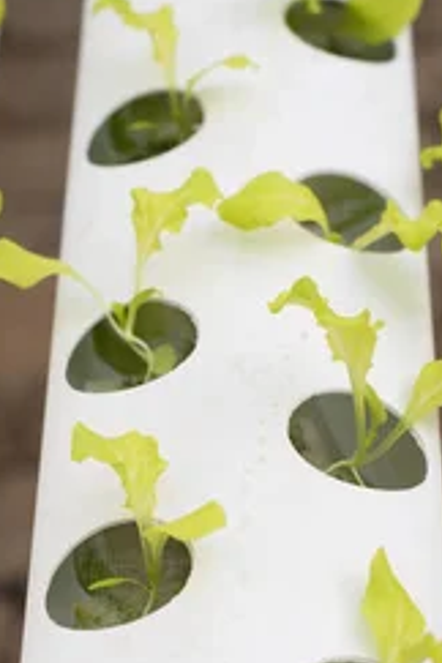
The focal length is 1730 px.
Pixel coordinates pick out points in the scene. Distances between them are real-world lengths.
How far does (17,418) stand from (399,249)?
200mm

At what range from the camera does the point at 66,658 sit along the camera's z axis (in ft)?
2.04

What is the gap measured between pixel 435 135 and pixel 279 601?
41cm

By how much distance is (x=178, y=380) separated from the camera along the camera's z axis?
27.7 inches

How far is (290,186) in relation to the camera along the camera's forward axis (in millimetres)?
731

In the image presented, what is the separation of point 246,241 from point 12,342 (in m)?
0.16

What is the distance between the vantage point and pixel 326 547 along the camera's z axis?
643mm

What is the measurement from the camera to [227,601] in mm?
623

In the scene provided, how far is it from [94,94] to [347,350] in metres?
0.25

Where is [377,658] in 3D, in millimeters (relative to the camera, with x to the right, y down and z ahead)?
(56, 116, 608)

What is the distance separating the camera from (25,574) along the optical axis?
77 centimetres

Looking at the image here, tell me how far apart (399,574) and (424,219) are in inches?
6.1

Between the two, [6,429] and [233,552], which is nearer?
[233,552]

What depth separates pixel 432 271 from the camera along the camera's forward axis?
2.90 feet

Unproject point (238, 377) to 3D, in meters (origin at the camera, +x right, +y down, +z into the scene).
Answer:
(0.01, 0.02, 0.70)

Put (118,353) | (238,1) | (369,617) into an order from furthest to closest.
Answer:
(238,1)
(118,353)
(369,617)

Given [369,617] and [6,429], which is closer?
[369,617]

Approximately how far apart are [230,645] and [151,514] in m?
0.06

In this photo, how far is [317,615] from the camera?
621 mm

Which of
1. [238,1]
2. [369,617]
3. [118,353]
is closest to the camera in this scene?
[369,617]

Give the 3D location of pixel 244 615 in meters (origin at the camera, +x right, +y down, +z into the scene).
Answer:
(0.01, 0.10, 0.62)

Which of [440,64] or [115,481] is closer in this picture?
[115,481]

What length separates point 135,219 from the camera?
2.32 feet
